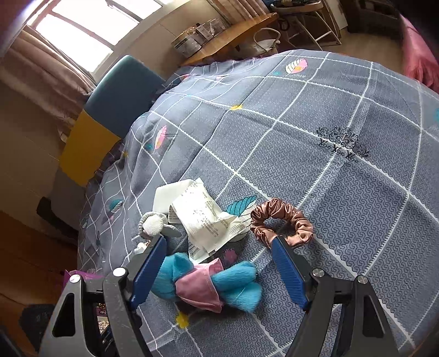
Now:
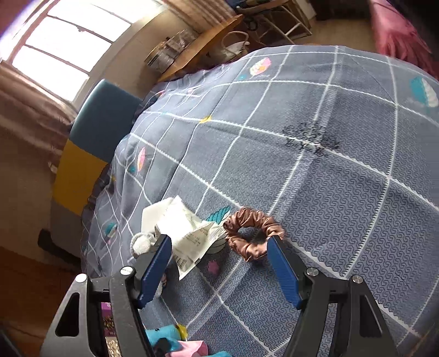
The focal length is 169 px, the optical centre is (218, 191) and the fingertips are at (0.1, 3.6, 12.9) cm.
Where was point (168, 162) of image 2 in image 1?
[191, 144]
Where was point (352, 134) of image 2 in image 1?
[381, 146]
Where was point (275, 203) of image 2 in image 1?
[304, 198]
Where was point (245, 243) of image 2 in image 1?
[274, 234]
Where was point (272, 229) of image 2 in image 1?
[302, 223]
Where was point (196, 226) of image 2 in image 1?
[217, 216]
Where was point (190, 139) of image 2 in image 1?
[217, 124]
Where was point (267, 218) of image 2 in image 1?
[296, 212]
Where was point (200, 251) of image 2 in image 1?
[217, 243]
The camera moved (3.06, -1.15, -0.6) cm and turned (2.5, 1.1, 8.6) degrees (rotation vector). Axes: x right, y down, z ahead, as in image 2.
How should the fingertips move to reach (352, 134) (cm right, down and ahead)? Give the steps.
Match in image 1: (381, 146)
Lens distortion: too large to triangulate
Estimated depth ≈ 13.4 cm
Right of the camera ≈ 14.8 cm
Down from the camera ≈ -6.4 cm
Offset = (right, down, depth) − fingertips = (14.8, -6.4, 13.4) − (0.1, 3.6, 12.9) = (14.7, -10.0, 0.5) cm
Between the fingers? no
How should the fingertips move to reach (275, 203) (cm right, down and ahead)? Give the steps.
Match in image 1: (304, 198)
Lens distortion: too large to triangulate
Estimated depth ≈ 17.8 cm
Right of the camera ≈ 6.3 cm
Down from the camera ≈ 1.2 cm
Offset = (right, down, depth) − fingertips = (6.3, 1.2, 17.8) − (0.1, 3.6, 12.9) = (6.2, -2.4, 4.9) cm
Between the fingers? no
